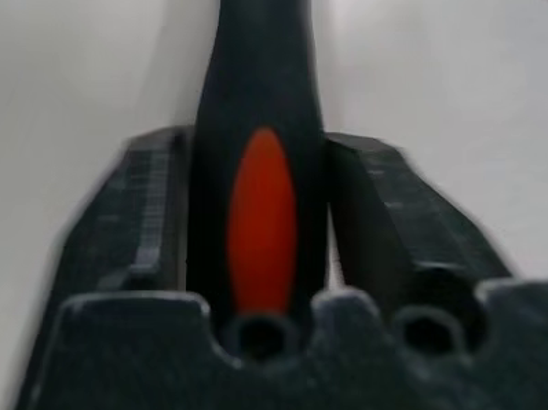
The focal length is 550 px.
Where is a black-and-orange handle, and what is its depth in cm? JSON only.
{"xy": [256, 197], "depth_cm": 9.1}
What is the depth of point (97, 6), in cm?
10.4
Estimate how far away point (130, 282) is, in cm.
6.1
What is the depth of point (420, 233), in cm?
6.8
